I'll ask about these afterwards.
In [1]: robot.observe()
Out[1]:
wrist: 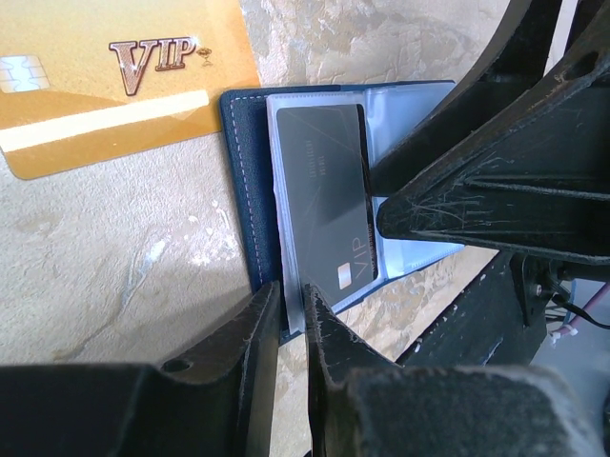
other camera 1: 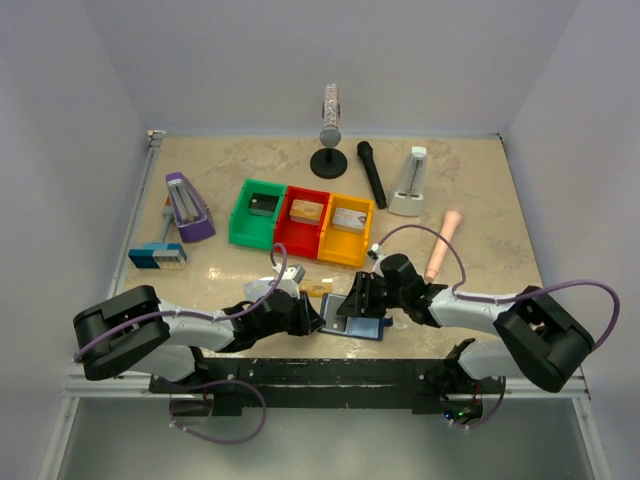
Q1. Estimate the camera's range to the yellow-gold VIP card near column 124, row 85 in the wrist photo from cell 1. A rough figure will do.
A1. Approximately 11 centimeters.

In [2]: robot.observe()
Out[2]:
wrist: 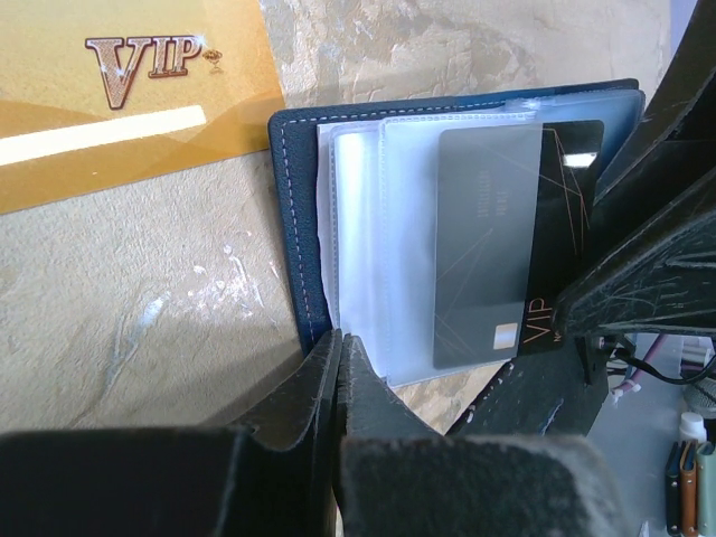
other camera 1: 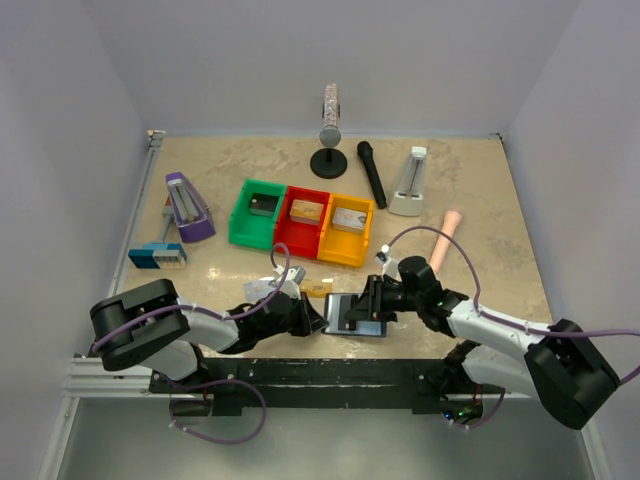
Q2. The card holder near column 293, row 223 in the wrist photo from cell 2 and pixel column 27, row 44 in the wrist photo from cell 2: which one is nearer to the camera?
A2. Pixel column 27, row 44 in the wrist photo from cell 2, by the look of it.

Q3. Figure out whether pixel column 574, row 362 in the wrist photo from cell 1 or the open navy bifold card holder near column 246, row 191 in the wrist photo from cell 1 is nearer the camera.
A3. The closer one is the open navy bifold card holder near column 246, row 191 in the wrist photo from cell 1.

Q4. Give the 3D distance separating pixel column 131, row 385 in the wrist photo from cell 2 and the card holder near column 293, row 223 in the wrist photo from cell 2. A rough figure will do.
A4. Approximately 6 centimeters.

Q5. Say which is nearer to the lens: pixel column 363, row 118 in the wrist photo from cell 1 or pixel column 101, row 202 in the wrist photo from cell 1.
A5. It looks like pixel column 101, row 202 in the wrist photo from cell 1 is nearer.

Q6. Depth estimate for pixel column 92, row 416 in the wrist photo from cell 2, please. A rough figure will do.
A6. The camera is 10 centimeters from pixel column 92, row 416 in the wrist photo from cell 2.

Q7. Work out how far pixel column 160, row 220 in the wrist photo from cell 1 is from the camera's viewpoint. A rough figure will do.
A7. 12 centimeters or so.

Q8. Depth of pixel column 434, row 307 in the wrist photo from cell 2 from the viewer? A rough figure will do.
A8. 15 centimeters or so.

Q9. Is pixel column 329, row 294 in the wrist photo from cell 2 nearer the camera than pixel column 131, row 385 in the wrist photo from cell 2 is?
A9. no

